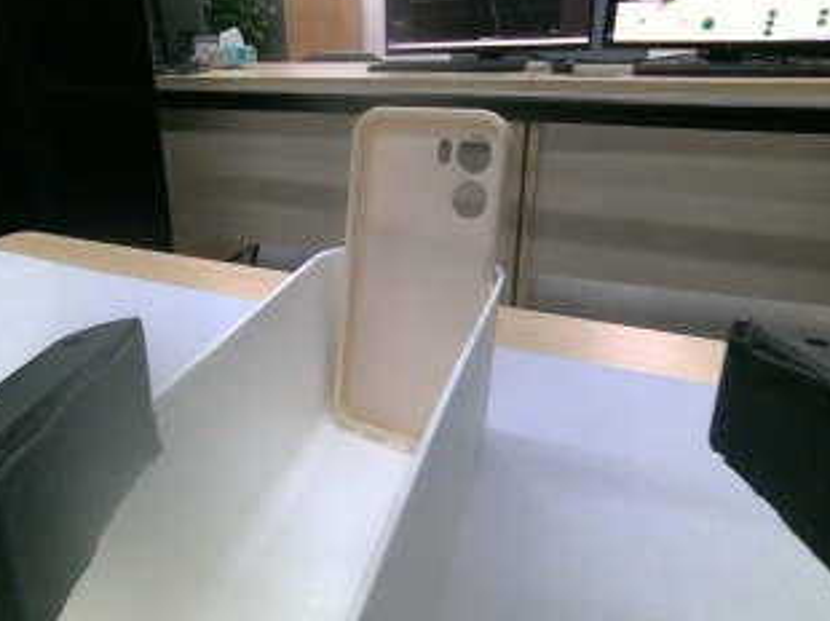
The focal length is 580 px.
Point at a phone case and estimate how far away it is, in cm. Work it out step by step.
Position in the image: (429, 151)
Edge pixels: (404, 445), (434, 112)
Apparent size = sqrt((434 - 404)**2 + (445 - 112)**2) = 334 px
True size ~ 17.0 cm
Depth = focal length * true size / apparent size = 580 * 17.0 / 334 = 29.5 cm
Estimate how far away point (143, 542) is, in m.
0.20
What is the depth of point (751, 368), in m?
0.08
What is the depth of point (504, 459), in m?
0.30
